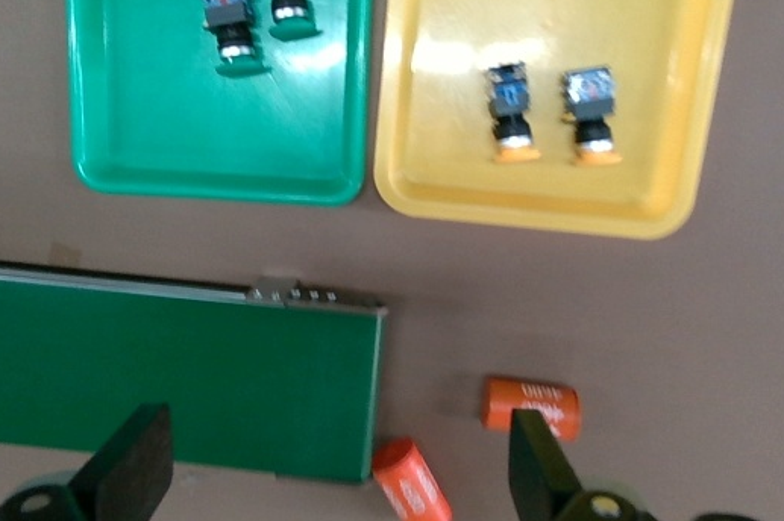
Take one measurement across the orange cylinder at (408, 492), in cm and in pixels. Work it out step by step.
Physical span ~ 4.3 cm
Edge pixels: (392, 503), (433, 477)
Apparent span = sqrt((433 - 392)**2 + (503 - 477)**2) = 49 px
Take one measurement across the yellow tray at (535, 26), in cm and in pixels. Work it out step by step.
Physical span ~ 26.5 cm
Edge pixels: (388, 14), (723, 43)
Apparent span = sqrt((723 - 388)**2 + (43 - 14)**2) = 336 px
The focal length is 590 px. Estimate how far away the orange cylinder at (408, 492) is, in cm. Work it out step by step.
Distance = focal length * physical span / apparent span = 590 * 4.3 / 49 = 51.8 cm
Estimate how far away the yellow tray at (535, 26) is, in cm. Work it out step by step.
Distance = focal length * physical span / apparent span = 590 * 26.5 / 336 = 46.5 cm
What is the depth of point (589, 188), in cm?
51.0
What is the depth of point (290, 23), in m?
0.472
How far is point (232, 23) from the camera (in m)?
0.471
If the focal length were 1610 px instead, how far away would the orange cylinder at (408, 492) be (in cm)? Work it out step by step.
Distance = focal length * physical span / apparent span = 1610 * 4.3 / 49 = 141.3 cm
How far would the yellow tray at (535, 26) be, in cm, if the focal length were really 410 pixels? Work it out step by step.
Distance = focal length * physical span / apparent span = 410 * 26.5 / 336 = 32.3 cm
